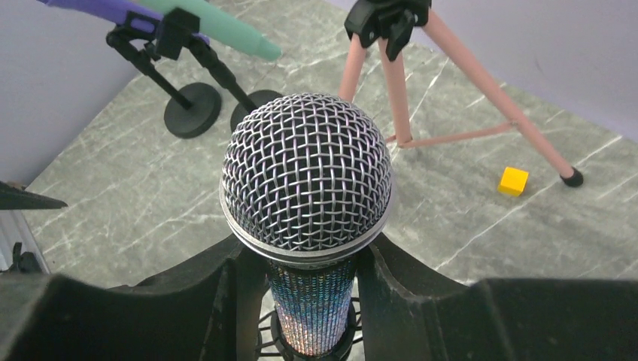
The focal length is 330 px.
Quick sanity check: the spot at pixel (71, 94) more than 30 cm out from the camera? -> Yes
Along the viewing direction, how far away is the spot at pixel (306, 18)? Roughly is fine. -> 62 cm
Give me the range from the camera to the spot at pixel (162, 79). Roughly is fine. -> 53 cm
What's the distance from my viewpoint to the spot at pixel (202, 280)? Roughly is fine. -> 7 cm
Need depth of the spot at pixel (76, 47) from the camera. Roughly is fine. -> 63 cm
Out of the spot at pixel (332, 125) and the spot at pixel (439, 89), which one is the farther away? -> The spot at pixel (439, 89)
